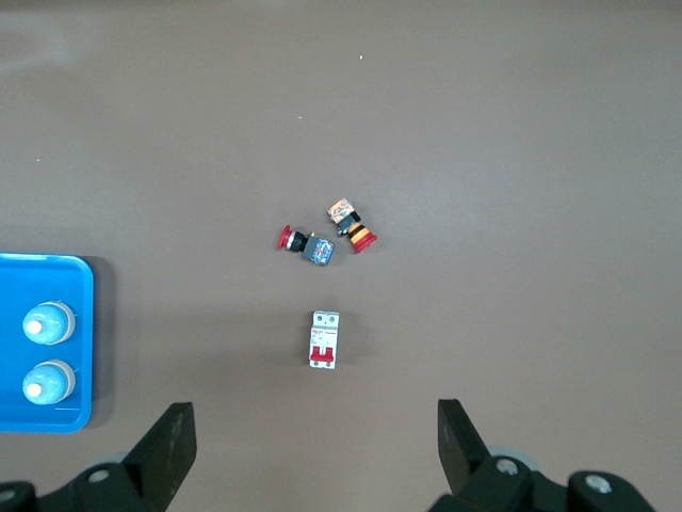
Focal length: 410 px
the tray camera distance: 62.4 cm.
the spot at pixel (412,48) depth estimate: 61.1 cm.
the spot at pixel (547,341) distance from viewpoint: 61.8 cm.
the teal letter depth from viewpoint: Teal letter not visible.
